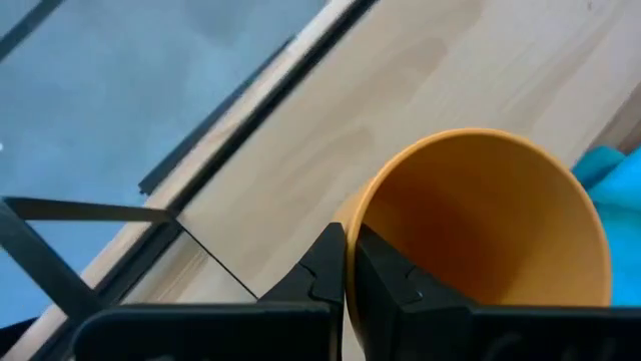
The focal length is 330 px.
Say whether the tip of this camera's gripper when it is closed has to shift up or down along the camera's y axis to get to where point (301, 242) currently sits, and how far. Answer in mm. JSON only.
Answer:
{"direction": "down", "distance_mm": 23}

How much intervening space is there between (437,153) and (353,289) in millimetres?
59

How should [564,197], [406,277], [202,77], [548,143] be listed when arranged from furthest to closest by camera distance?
[202,77] > [548,143] > [564,197] > [406,277]

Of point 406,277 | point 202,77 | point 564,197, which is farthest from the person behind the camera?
point 202,77

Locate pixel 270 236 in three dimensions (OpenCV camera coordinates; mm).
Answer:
(-38, 38, 237)

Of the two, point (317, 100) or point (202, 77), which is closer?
point (317, 100)

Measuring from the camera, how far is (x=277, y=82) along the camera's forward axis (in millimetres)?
274

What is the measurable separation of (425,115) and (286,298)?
216mm

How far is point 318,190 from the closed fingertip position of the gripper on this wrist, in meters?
0.13

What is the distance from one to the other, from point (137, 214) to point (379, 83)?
0.622 feet

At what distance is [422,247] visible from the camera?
0.16 meters

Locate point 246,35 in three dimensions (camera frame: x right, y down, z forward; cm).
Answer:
(-27.0, -52.6, 114.9)

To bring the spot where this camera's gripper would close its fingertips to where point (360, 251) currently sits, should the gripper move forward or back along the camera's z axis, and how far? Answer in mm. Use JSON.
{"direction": "back", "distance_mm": 25}

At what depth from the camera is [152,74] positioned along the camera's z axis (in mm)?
1141

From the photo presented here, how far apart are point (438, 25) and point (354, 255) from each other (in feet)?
0.78

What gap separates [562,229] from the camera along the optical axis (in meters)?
0.11

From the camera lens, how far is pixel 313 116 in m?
0.25

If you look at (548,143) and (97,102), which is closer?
(548,143)

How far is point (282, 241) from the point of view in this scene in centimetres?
23.7

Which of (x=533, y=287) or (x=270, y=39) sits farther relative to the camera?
(x=270, y=39)

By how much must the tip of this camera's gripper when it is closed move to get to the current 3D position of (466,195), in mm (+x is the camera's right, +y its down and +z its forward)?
(50, -14, 26)

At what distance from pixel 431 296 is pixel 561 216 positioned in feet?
0.26

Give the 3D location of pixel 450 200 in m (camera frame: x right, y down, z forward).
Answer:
(0.056, 0.007, 0.142)

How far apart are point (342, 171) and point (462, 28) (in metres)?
0.15

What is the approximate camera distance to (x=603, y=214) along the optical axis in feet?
0.89

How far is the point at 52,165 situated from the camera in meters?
1.11

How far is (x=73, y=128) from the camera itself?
44.39 inches
